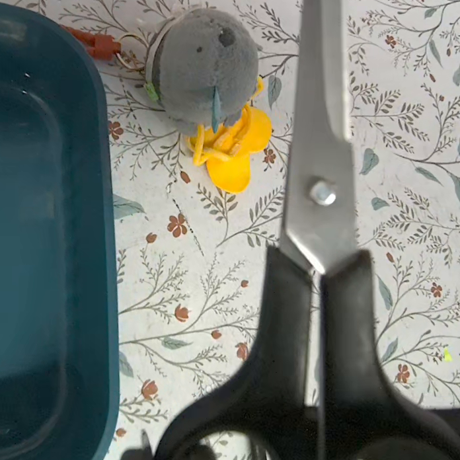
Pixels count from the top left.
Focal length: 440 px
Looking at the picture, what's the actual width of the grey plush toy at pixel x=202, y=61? 7 centimetres.
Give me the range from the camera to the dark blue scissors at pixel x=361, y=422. 9 centimetres.
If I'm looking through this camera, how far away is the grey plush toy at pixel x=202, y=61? 28 centimetres.
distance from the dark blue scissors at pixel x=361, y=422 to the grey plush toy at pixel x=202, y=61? 24 centimetres.
